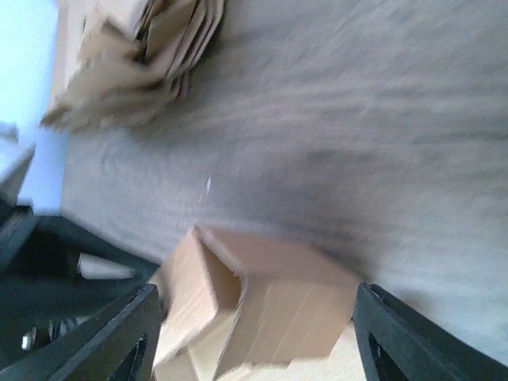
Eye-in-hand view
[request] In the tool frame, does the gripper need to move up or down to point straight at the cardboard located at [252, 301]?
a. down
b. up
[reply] a. down
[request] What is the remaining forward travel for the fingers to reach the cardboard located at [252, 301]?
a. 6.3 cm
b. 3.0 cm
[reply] b. 3.0 cm
